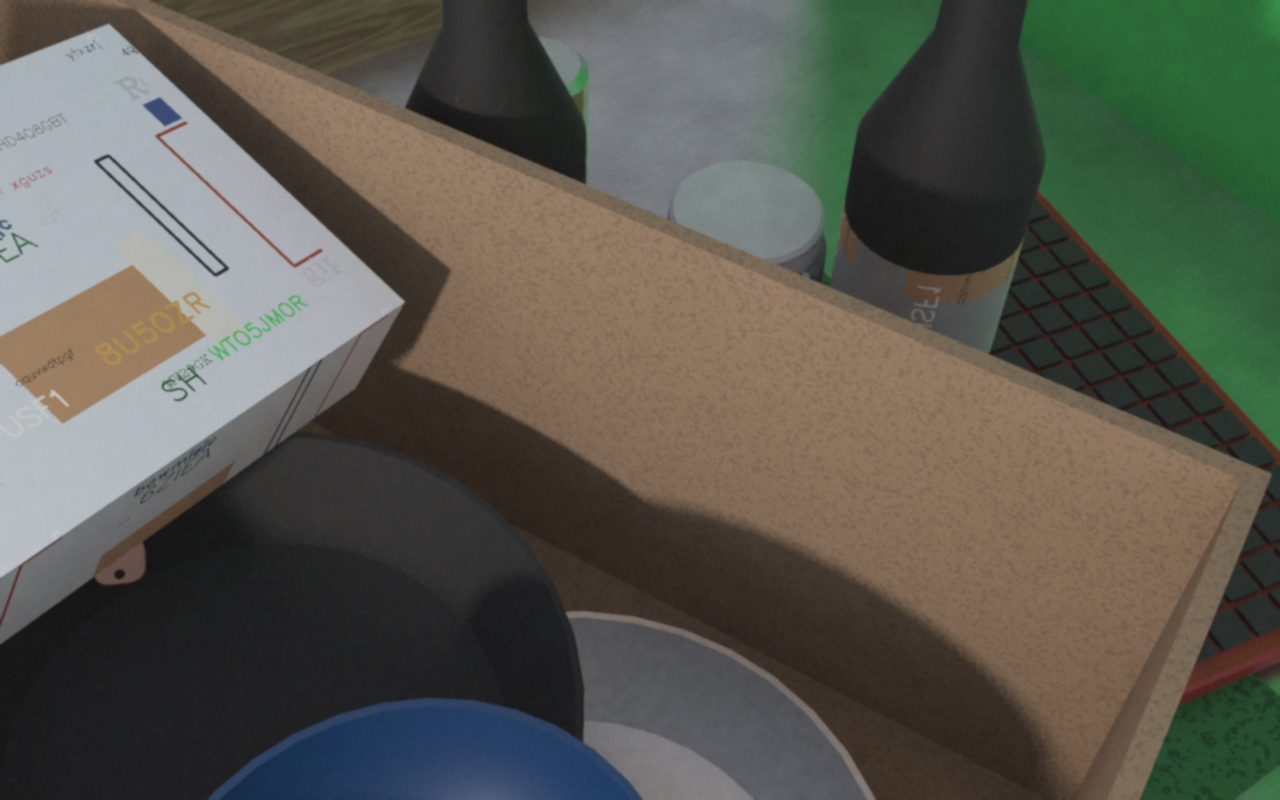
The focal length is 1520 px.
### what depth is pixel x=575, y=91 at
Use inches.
28.4

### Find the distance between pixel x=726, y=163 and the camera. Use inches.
27.0

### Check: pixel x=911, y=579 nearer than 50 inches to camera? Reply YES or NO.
YES

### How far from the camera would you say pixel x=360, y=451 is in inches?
23.6

